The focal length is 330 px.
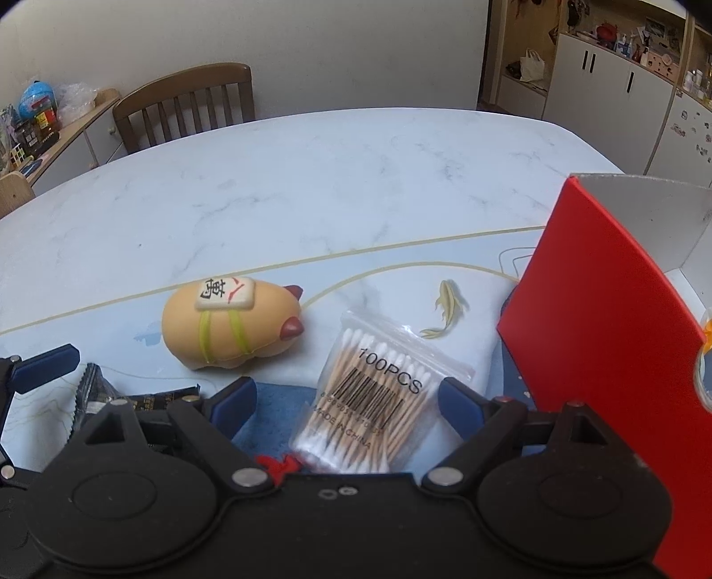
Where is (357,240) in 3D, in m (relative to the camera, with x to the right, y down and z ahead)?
(0.006, -0.048, 0.245)

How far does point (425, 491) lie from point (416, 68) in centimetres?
124.2

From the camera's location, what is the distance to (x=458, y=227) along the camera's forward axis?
254mm

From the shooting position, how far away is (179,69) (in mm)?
738

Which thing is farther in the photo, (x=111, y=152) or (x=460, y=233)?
(x=111, y=152)

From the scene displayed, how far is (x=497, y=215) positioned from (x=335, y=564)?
0.289 m

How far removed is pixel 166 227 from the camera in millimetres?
266

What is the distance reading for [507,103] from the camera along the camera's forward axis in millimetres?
2256

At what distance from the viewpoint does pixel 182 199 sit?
293 millimetres

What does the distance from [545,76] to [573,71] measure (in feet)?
1.395

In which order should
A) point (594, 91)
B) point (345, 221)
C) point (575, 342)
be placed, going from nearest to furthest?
point (575, 342) → point (345, 221) → point (594, 91)

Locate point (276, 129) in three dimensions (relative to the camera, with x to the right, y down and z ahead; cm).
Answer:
(-9.6, -23.0, 38.5)

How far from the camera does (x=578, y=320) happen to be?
0.119 metres

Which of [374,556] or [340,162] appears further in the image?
[340,162]

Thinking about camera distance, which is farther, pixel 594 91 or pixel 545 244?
pixel 594 91

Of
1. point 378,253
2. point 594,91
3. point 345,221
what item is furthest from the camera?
point 594,91

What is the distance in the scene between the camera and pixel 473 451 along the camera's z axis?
6.5 centimetres

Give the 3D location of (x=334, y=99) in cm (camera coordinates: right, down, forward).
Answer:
(-4.8, -69.4, 96.6)

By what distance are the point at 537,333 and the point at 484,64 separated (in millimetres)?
3172

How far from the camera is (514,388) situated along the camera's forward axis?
0.168 m

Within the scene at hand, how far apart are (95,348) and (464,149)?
1.362 feet

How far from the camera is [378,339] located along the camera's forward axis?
0.550ft

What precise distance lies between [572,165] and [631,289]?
372 mm
